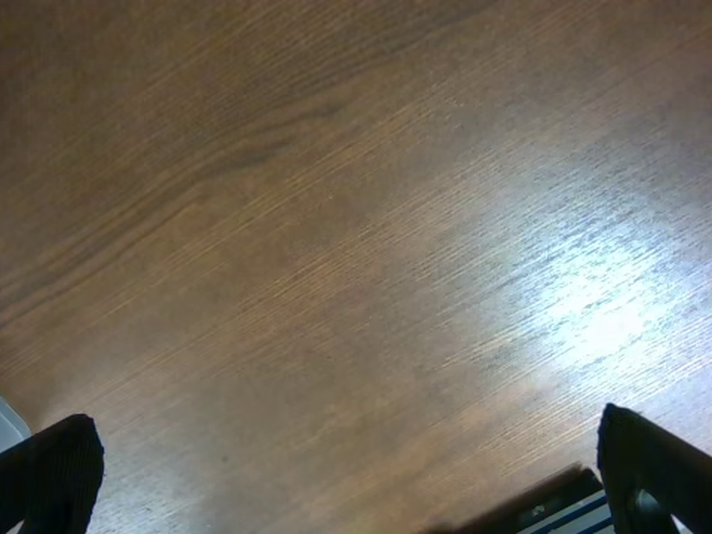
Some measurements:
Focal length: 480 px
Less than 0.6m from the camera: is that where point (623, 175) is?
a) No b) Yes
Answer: b
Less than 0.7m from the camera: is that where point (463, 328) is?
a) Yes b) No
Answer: a
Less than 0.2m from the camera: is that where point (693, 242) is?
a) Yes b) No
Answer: b
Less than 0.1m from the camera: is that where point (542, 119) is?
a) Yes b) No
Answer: b
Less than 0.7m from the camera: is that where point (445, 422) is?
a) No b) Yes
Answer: b
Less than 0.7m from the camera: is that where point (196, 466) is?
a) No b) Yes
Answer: b
